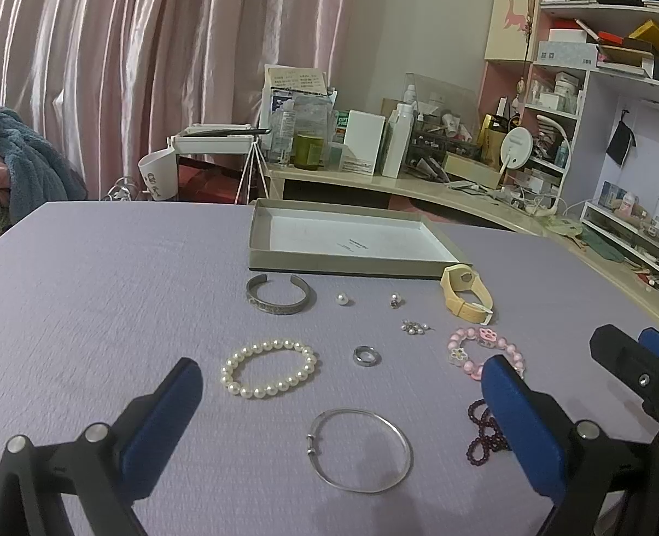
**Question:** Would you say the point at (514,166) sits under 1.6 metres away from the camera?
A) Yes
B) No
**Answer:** A) Yes

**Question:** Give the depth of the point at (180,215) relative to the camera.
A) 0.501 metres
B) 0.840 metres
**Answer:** A) 0.501 metres

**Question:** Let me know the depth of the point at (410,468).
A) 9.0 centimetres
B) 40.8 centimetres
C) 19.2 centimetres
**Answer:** C) 19.2 centimetres

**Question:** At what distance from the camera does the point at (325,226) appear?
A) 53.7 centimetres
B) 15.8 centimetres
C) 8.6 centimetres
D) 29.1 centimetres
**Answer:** A) 53.7 centimetres

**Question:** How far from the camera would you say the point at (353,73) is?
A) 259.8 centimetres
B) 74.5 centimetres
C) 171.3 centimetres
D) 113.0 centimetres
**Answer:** D) 113.0 centimetres

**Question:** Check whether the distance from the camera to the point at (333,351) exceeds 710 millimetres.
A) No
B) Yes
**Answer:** A) No

